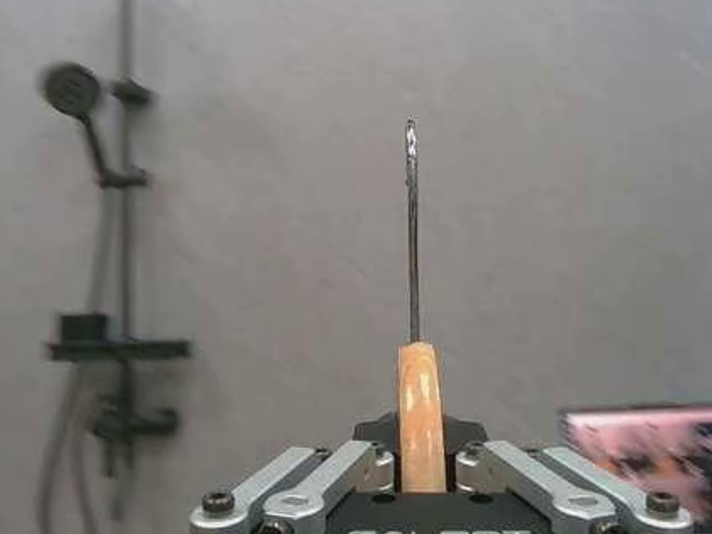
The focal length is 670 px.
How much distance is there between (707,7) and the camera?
139.1 cm

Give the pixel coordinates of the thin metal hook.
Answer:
(412,228)

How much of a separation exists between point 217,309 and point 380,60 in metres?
0.651

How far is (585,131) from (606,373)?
1.697ft

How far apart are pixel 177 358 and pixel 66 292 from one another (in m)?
0.325

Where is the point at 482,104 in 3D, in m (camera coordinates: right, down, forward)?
(0.274, -0.350, 1.432)

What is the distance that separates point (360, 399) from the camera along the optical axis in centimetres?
142.5

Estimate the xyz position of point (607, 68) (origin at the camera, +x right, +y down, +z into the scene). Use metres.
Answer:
(0.540, -0.425, 1.407)

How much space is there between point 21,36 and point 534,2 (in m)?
1.158

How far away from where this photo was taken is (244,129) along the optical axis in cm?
148.6

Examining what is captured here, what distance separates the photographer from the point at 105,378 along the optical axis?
4.852 feet

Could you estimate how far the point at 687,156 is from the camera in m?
1.379

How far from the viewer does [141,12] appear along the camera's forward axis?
5.016ft

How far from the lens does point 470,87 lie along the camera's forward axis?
4.713ft

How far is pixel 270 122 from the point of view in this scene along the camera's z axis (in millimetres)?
1481
